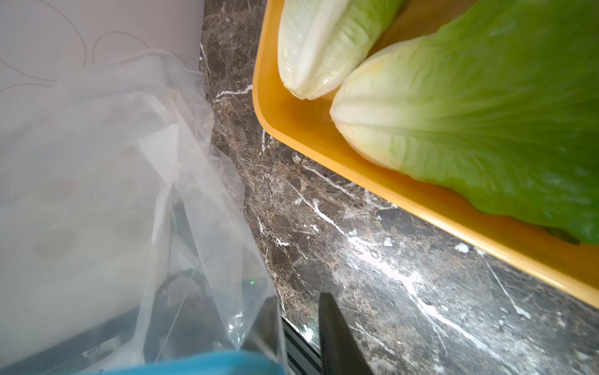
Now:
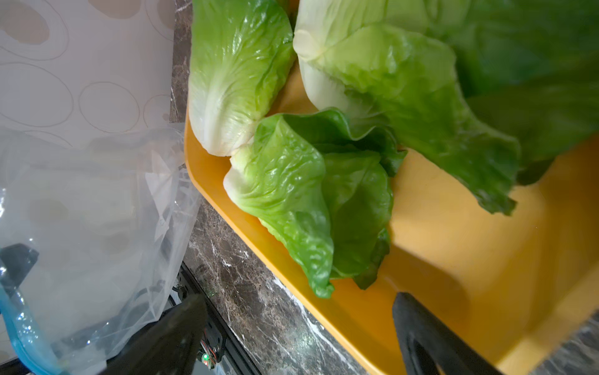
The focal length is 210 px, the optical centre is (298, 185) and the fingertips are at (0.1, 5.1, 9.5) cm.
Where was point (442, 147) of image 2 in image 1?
out of view
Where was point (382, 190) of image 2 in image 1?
out of view
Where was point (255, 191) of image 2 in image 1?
[466, 92]
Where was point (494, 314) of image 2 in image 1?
out of view
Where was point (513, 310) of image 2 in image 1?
out of view
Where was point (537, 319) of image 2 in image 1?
out of view
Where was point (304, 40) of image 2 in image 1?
out of view
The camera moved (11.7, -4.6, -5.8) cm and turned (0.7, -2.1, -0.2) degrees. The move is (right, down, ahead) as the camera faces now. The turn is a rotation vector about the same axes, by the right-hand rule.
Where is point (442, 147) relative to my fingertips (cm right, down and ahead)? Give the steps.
Same point in image 1: out of view, so can't triangulate
Depth by eye: about 9.2 cm
Right of the camera = (x - centre x) * depth / focal length = (442 - 298) * 9.2 / 210 = 6.3 cm
Down from the camera = (y - centre y) * depth / focal length = (147 - 185) * 9.2 / 210 = -1.7 cm
From the fingertips = (right, down, depth) - fingertips = (6.3, -1.7, 9.2) - (0.1, 5.1, 9.5) = (6.2, -6.8, -0.3) cm
If I closed now, would that point be between the fingertips? no
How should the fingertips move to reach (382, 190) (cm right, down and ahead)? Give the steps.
Same point in image 1: out of view, so can't triangulate
Depth by eye: about 15.1 cm
Right of the camera = (x - centre x) * depth / focal length = (382 - 298) * 15.1 / 210 = 6.0 cm
Down from the camera = (y - centre y) * depth / focal length = (190 - 185) * 15.1 / 210 = 0.4 cm
From the fingertips = (right, down, depth) - fingertips = (6.0, 0.4, 15.1) - (0.1, 5.1, 9.5) = (5.9, -4.7, 5.6) cm
If I closed now, would that point be between the fingertips? no
